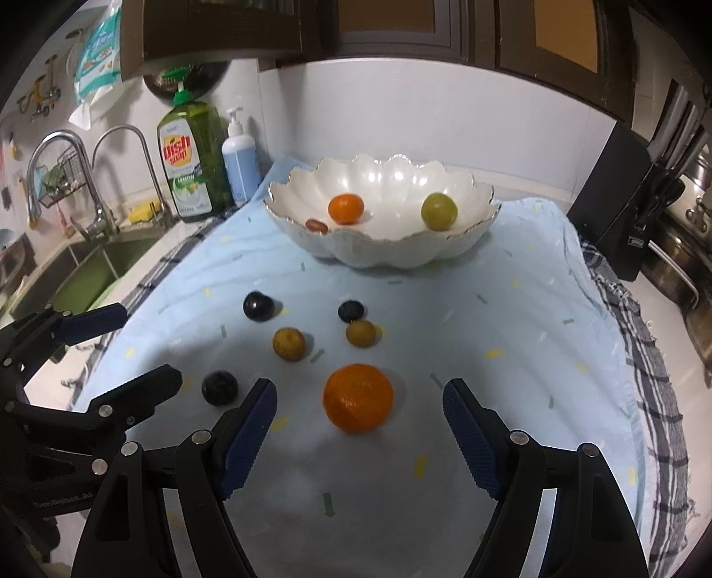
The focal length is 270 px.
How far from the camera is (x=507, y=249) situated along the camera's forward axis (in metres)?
0.32

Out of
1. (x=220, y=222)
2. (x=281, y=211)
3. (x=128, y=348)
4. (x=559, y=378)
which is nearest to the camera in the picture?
(x=559, y=378)

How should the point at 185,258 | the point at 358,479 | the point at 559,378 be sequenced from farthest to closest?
1. the point at 185,258
2. the point at 559,378
3. the point at 358,479

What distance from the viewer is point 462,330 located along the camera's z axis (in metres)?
0.23

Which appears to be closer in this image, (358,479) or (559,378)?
(358,479)

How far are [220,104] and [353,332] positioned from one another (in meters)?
0.50

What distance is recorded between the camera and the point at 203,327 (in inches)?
9.34

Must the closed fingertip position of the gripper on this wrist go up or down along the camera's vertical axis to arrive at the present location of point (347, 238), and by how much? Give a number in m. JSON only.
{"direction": "up", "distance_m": 0.092}

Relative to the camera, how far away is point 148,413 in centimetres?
9.1

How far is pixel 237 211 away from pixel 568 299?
1.619 ft

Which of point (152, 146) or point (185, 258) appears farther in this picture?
point (152, 146)

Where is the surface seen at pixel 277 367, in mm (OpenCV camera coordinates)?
(-65, 48, 208)

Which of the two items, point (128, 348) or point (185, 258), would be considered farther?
point (185, 258)

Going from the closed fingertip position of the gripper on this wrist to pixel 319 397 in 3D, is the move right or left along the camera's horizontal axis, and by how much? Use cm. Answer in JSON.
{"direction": "left", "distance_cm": 3.0}

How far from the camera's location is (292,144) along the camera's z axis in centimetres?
42.5

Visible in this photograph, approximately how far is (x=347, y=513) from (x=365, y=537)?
0.02 m

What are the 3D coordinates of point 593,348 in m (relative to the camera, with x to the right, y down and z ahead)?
(0.232, 0.043, 0.197)

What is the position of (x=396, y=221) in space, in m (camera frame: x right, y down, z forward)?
(0.050, -0.116, 0.361)

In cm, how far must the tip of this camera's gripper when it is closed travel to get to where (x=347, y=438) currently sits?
6.2

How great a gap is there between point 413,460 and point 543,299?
220 millimetres

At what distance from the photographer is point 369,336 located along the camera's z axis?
21.4 cm

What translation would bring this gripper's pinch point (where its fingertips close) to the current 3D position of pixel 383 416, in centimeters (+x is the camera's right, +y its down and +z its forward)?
(1.3, 3.1, 2.9)

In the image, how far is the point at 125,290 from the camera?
0.961 feet

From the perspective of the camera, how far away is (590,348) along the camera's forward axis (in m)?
0.20

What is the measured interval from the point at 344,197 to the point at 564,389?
1.056 feet

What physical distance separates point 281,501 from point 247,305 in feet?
0.55

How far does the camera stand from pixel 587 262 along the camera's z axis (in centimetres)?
31.0
